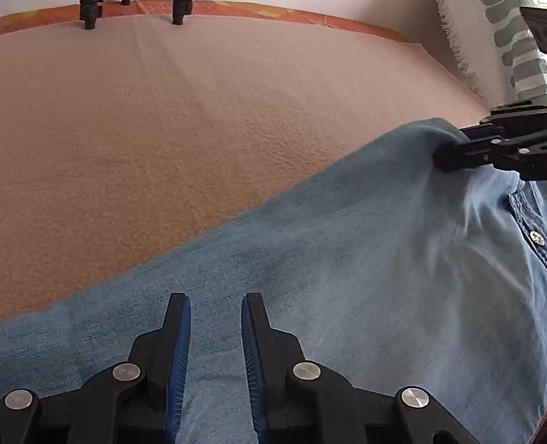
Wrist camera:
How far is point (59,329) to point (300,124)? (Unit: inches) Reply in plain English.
A straight line from point (59,329) to point (300,124) would be 9.8 inches long.
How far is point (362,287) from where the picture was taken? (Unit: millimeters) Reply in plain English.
From the lens, point (362,287) is about 177 millimeters away.
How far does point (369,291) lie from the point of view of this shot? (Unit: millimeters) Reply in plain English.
Point (369,291) lies at roughly 177 millimeters from the camera.
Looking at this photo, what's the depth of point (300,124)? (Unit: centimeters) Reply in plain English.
Point (300,124) sits 30.1 centimeters from the camera.
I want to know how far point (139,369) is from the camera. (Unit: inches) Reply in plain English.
Along the camera's viewing axis, point (139,369) is 2.8 inches out.
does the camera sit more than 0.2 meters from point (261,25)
Yep
